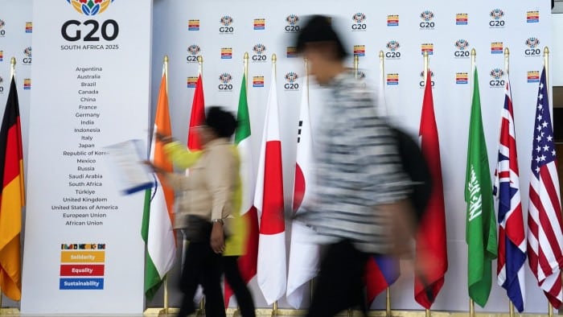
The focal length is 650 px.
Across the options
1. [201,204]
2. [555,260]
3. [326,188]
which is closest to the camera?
[326,188]

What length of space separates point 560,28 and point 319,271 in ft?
15.5

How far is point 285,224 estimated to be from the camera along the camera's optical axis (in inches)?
221

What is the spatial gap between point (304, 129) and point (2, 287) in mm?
2940

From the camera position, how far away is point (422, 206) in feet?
6.75

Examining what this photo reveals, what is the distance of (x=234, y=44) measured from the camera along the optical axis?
236 inches

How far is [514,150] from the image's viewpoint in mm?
5285

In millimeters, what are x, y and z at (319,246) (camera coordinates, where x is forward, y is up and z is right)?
(2156, -293, 127)

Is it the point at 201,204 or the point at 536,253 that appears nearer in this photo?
the point at 201,204

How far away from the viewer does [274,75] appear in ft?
18.5

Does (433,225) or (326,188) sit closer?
(326,188)

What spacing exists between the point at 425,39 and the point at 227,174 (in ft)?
10.0

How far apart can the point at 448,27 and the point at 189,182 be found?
10.9 ft

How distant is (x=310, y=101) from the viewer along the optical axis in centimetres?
573

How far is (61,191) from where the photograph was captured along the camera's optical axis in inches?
221

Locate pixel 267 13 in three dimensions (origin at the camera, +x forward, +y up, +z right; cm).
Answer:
(600, 134, -13)

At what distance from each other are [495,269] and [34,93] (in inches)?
169

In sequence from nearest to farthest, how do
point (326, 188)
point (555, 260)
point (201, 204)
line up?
point (326, 188) < point (201, 204) < point (555, 260)

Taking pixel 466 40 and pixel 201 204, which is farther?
pixel 466 40

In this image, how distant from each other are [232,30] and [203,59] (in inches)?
14.7

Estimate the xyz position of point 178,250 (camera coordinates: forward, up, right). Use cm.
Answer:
(561, -80, -89)

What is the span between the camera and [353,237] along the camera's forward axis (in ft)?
6.72

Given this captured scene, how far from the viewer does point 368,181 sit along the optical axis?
2027mm
